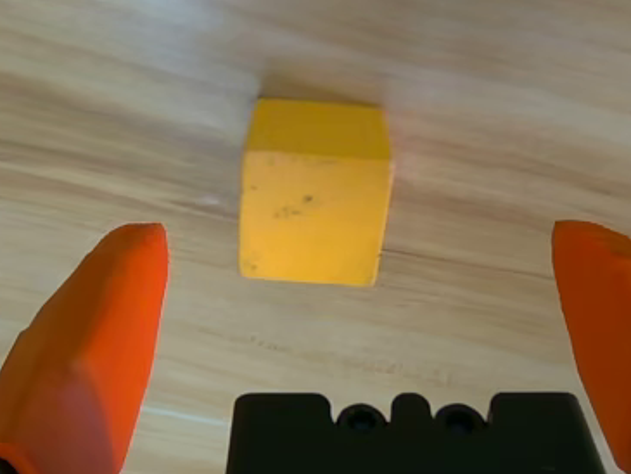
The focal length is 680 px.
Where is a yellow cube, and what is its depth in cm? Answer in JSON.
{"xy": [317, 168], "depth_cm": 17.6}
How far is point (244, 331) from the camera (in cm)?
25.1
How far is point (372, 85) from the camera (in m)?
0.205
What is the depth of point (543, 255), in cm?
23.6
